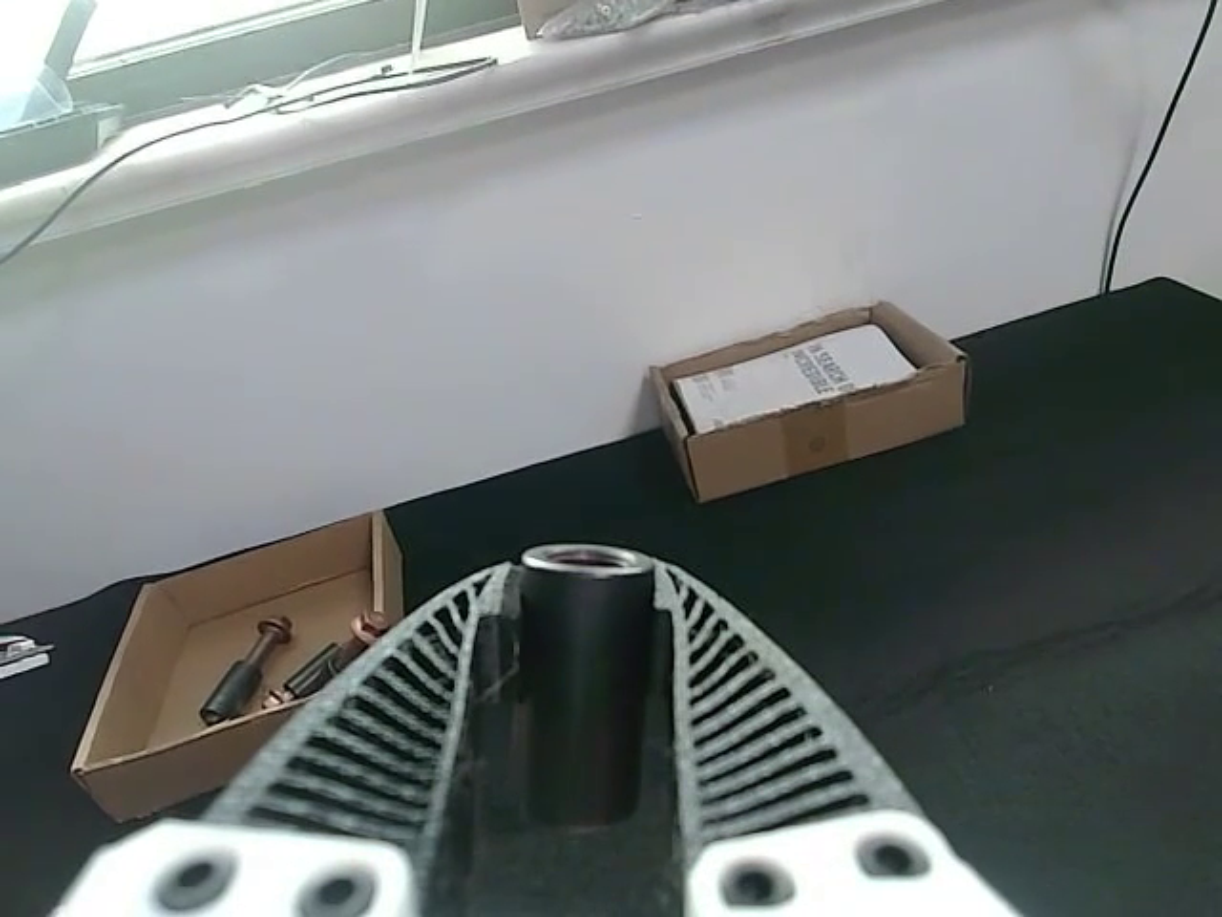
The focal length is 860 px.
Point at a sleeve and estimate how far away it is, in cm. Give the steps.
Pixel: (587, 690)
Edge pixels: (522, 686), (650, 684)
Apparent size = √((650 − 522)² + (686 − 684)²) = 128 px
Physical size ≈ 1.8 cm
Depth = focal length × physical size ÷ apparent size = 860 × 1.8 ÷ 128 = 12.1 cm
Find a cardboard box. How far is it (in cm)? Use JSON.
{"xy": [207, 623], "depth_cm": 54.3}
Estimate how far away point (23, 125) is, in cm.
48.0
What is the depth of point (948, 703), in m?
0.38
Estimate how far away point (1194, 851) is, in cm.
30.8
